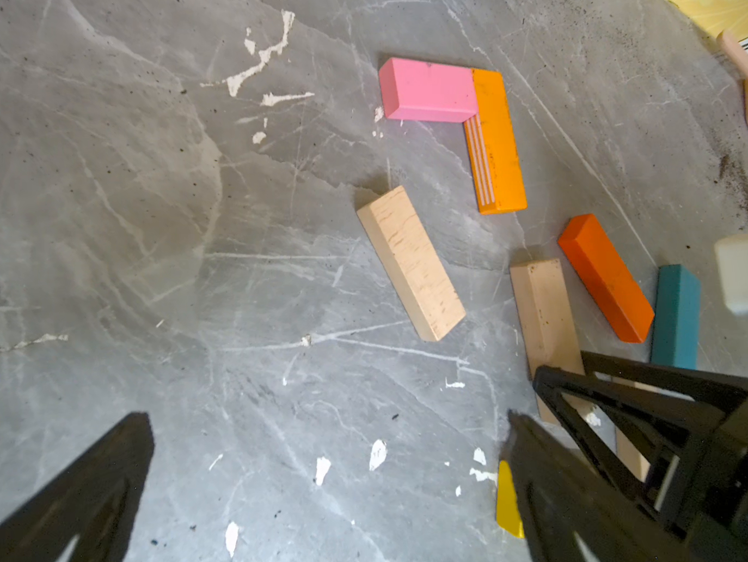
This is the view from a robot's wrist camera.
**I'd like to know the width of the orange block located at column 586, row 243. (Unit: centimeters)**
3.2 cm

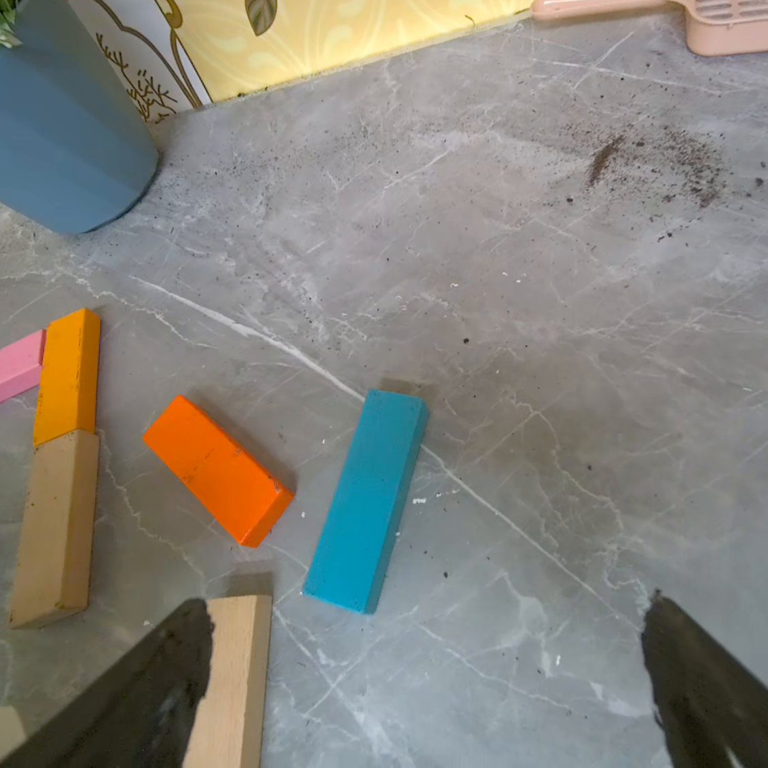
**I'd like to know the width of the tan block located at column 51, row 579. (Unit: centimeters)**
3.6 cm

